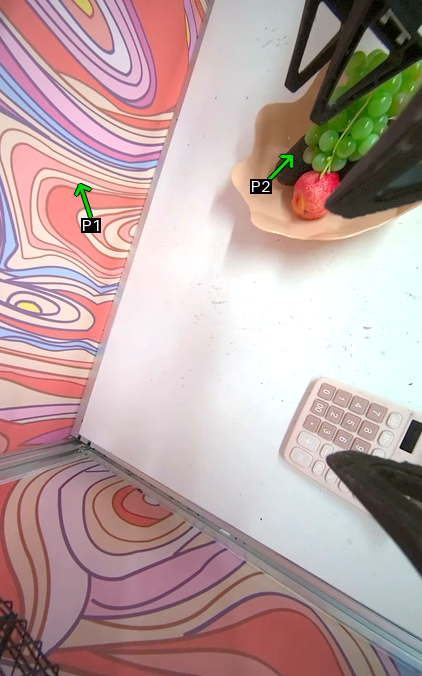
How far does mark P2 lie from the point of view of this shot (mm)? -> 323 mm.
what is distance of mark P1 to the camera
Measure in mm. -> 425 mm.
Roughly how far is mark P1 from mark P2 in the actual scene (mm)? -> 338 mm.
